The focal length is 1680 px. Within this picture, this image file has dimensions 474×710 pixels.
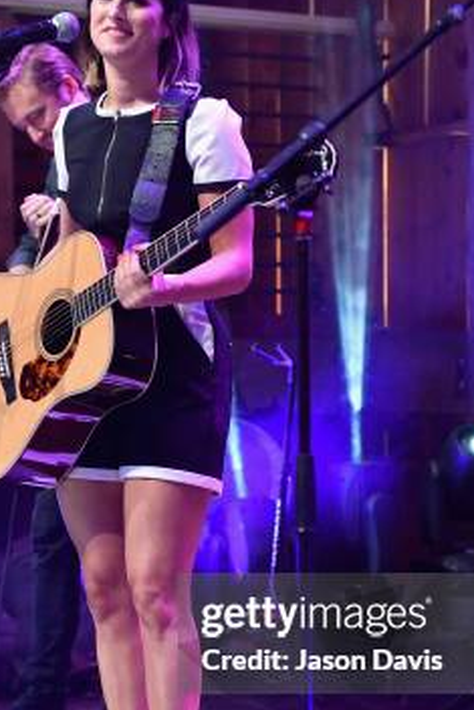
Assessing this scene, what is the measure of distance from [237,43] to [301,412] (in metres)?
6.39

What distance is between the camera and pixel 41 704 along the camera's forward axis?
4787 mm

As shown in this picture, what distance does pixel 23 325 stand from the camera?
3.37m

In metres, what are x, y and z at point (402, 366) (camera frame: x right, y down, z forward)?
(0.68, 0.05, 6.94)

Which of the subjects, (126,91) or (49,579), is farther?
(49,579)

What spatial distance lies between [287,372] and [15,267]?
3.11 metres

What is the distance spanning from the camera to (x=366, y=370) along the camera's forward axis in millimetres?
7068

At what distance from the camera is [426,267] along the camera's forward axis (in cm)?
721

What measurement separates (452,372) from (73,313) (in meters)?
3.77

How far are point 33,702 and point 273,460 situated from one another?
2087mm

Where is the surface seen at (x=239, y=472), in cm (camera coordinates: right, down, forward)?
(1, 47, 669)

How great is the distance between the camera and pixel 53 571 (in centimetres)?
478

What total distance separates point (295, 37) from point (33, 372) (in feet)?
17.6

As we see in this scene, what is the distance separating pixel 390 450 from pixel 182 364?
157 inches

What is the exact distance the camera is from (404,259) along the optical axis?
7363mm

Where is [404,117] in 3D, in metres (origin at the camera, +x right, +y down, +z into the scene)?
(0.73, -1.03, 7.39)

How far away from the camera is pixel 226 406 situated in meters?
3.31

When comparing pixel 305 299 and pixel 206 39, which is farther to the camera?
pixel 206 39

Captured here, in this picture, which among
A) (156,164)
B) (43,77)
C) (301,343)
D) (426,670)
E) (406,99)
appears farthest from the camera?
(406,99)

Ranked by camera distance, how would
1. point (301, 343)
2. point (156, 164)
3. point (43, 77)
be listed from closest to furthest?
point (301, 343), point (156, 164), point (43, 77)

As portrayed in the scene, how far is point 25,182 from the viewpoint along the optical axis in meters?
8.96

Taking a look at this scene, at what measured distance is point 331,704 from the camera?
555 centimetres

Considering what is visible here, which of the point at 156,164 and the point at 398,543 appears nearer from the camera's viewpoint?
the point at 156,164
